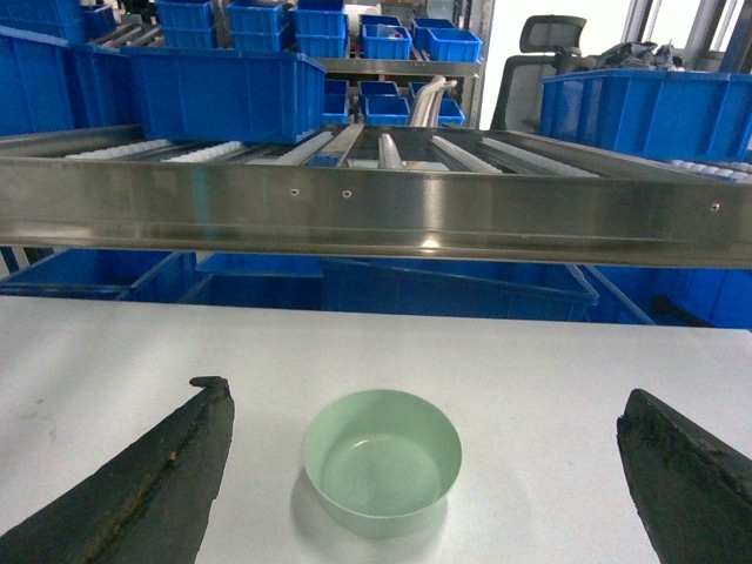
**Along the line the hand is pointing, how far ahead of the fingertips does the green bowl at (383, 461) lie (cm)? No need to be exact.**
20 cm along the approach axis.

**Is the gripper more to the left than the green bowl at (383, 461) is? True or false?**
False

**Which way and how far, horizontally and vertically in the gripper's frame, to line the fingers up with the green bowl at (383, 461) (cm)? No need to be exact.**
Go 1 cm left and 25 cm down.

